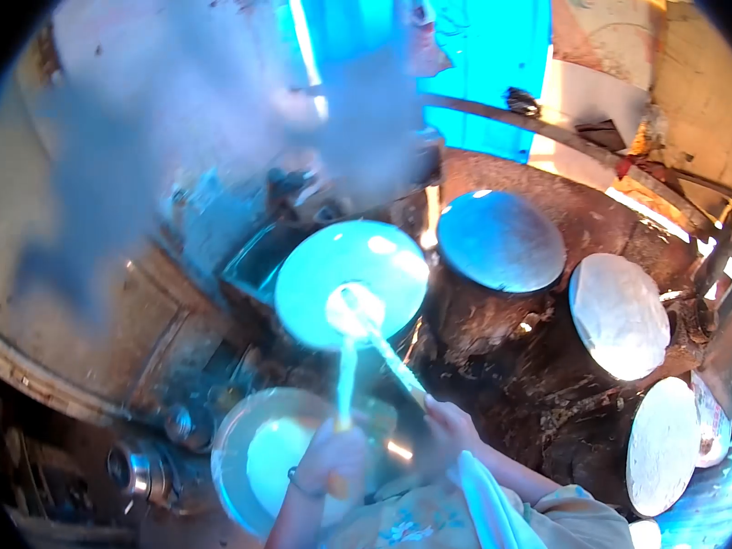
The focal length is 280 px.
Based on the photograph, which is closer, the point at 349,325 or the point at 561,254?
the point at 349,325

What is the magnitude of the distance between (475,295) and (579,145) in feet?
1.908

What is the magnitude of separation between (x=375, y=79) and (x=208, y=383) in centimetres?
154.2

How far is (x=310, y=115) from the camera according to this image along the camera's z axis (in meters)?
1.091

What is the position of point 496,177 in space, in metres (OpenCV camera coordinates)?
(0.479, -0.369, 0.925)

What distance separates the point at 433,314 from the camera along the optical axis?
40.61 inches

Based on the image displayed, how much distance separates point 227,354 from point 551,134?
5.398ft

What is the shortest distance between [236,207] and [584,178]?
129.4 centimetres

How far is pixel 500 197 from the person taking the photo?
0.780 m

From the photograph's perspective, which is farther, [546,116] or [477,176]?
[477,176]

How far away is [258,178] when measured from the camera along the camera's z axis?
104.8 cm

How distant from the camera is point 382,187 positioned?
842mm

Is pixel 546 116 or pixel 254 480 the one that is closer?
pixel 546 116

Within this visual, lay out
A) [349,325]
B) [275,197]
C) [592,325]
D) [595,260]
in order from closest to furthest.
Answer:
1. [349,325]
2. [592,325]
3. [595,260]
4. [275,197]

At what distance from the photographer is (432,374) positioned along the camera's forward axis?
109.9 centimetres

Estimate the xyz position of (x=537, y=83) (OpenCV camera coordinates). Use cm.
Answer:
(51.0, -59.6, 58.8)

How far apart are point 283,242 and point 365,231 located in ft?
1.924

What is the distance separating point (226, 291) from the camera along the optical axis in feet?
3.560

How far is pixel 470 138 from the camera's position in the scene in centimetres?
91.2

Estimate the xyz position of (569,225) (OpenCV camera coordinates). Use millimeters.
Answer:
(758, -199, 842)

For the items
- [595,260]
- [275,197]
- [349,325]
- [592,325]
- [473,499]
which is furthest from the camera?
[275,197]

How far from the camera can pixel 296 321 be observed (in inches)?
25.07

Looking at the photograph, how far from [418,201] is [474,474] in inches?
33.62
